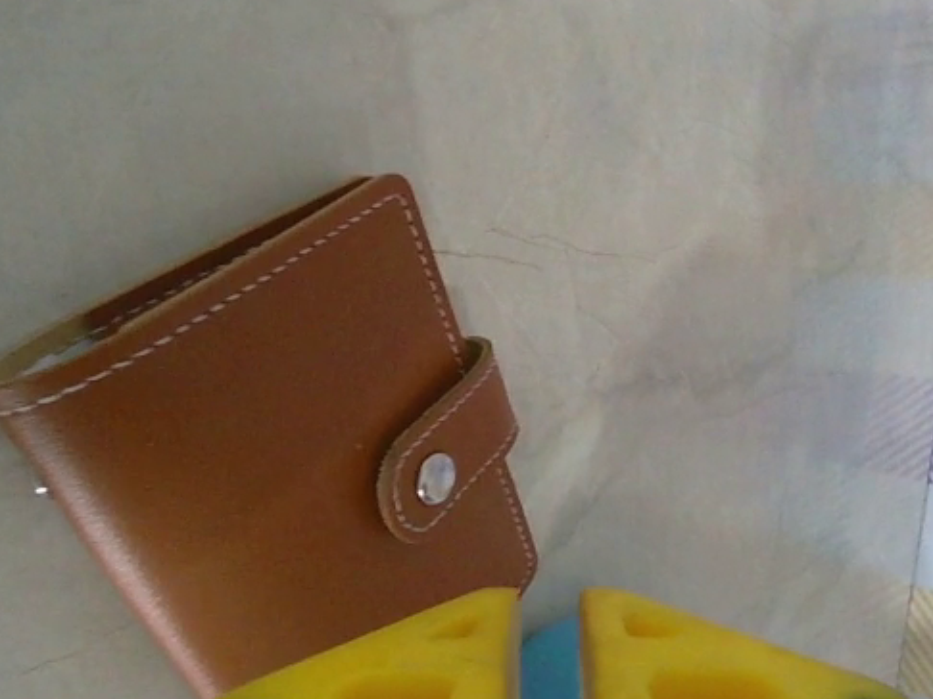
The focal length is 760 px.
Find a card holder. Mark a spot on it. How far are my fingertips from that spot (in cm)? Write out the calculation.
Where the fingertips would meet: pixel (548, 627), depth ≈ 9.3 cm
Card holder: pixel (256, 436), depth ≈ 11.7 cm
Ahead = object depth - fingertip depth = 11.7 - 9.3 = 2.4 cm
Right of the fingertips ≈ -4.5 cm
Down from the fingertips ≈ -2.0 cm
Total distance = √(ahead² + right² + down²) = √(2.4² + (-4.5)² + (-2.0)²) = 5.5 cm
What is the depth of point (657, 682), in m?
0.069
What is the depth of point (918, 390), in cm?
52.1
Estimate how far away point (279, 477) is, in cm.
12.2
